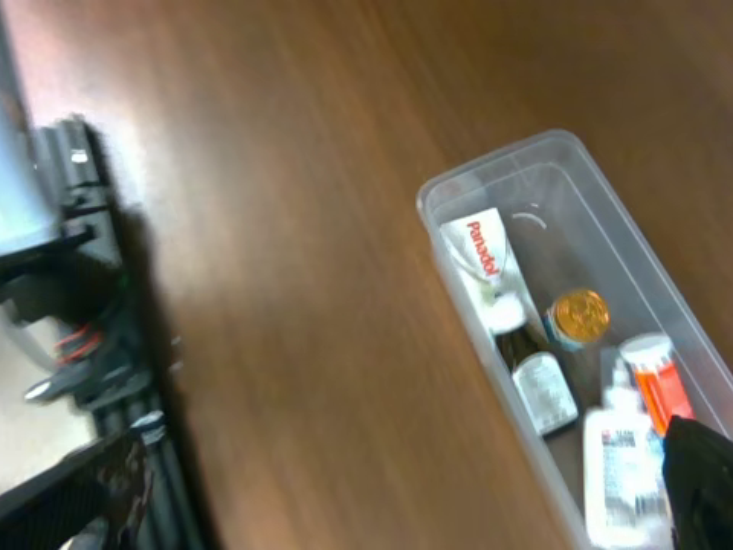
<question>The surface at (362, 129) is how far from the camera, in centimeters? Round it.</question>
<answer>Roughly 50 centimeters.</answer>
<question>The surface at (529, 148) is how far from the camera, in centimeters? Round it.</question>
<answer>Roughly 37 centimeters.</answer>
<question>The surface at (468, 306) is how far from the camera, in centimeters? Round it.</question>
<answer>Roughly 40 centimeters.</answer>
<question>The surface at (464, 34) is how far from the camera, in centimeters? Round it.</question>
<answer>Roughly 53 centimeters.</answer>
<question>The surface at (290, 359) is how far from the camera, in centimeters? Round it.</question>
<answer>Roughly 44 centimeters.</answer>
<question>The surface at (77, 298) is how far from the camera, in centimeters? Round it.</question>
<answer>Roughly 40 centimeters.</answer>
